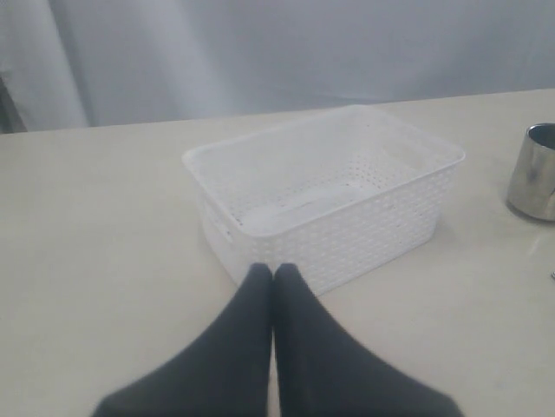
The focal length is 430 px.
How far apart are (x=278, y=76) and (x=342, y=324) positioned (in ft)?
1.876

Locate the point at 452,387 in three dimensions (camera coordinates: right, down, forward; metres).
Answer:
(0.122, 0.137, 0.299)

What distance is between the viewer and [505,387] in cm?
29.7

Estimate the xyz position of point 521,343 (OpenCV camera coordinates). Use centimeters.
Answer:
(18.6, 11.6, 32.6)

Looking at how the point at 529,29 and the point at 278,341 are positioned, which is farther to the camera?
the point at 529,29

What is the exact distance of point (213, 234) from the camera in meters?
0.399

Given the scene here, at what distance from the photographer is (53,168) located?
59.6cm

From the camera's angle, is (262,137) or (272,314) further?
(262,137)

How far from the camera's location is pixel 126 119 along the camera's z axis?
0.816 m

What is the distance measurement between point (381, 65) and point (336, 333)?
0.819 m

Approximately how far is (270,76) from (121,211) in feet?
1.415

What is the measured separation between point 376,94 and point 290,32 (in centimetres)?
22.0

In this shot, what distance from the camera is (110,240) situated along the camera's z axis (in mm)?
452

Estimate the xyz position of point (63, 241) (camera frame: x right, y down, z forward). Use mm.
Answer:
(-224, 55, 454)

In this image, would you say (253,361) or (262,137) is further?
(262,137)

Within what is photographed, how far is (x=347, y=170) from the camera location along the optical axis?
0.528m

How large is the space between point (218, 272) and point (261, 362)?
344mm

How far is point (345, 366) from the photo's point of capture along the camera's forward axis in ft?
0.220

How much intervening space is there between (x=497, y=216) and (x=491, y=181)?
76 mm

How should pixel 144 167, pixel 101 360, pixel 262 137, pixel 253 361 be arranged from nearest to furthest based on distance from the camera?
pixel 253 361, pixel 101 360, pixel 262 137, pixel 144 167

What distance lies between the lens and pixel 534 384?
297 mm

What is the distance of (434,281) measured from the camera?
0.377 meters

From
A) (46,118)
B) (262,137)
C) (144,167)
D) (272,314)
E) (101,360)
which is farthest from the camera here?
(46,118)
